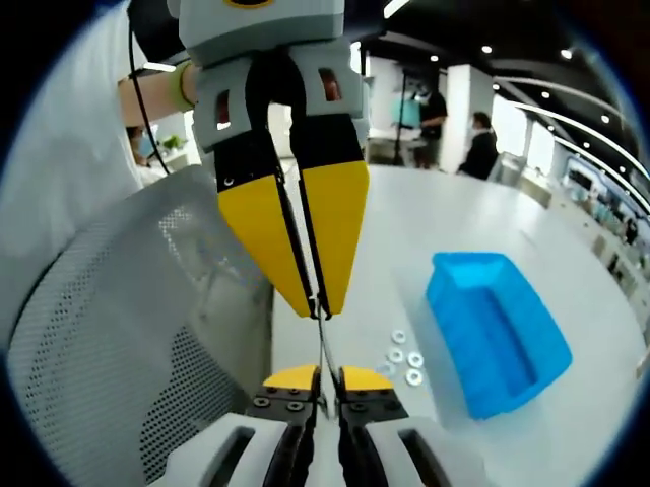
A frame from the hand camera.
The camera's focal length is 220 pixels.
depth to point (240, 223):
0.063m
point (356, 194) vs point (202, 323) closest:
Point (356, 194)
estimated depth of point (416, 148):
1.982m
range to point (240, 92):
0.064m
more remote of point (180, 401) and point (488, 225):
Point (488, 225)
